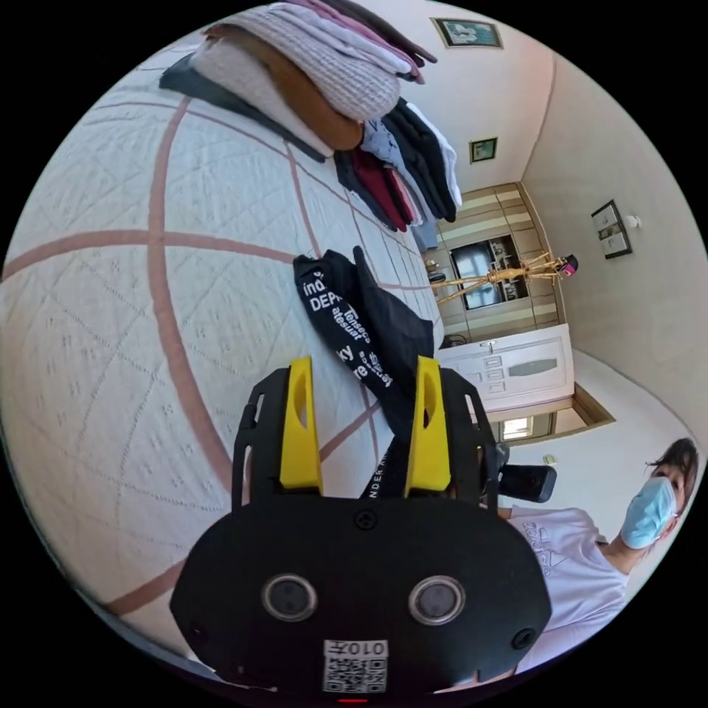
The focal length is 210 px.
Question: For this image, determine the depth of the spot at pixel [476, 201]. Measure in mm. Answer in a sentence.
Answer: The spot at pixel [476, 201] appears at a camera distance of 2804 millimeters.

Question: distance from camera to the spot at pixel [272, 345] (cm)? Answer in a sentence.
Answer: The camera is separated from the spot at pixel [272, 345] by 15.3 centimeters.

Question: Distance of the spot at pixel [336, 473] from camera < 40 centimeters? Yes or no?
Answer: Yes

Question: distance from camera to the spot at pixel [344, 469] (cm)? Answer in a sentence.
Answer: The estimated depth of the spot at pixel [344, 469] from the camera is 20.1 centimeters.

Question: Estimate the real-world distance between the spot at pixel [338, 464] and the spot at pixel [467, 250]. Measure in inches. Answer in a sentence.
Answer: Taking depth into account, the spot at pixel [338, 464] and the spot at pixel [467, 250] are 173.0 inches apart.

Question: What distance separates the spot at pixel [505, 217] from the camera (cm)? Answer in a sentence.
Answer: The camera is separated from the spot at pixel [505, 217] by 266.0 centimeters.

